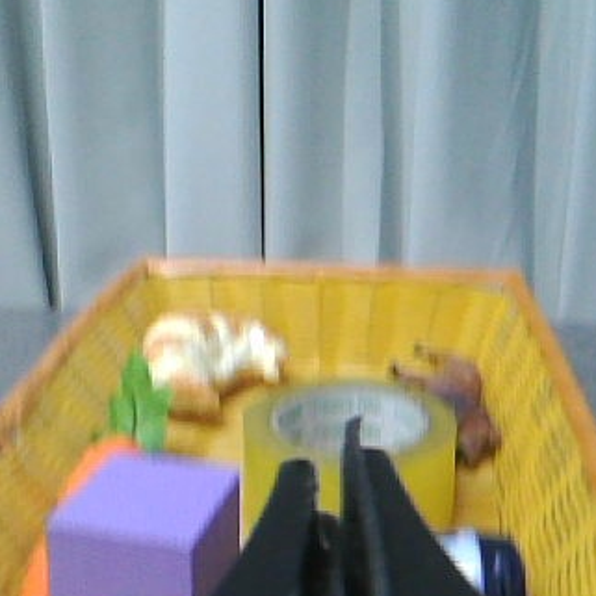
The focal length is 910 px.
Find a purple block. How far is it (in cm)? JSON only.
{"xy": [145, 537], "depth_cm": 34.3}
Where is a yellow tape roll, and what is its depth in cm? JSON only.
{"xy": [298, 422], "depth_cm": 49.8}
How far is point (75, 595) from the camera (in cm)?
35.5
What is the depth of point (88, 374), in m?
0.549
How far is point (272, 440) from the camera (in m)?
0.445
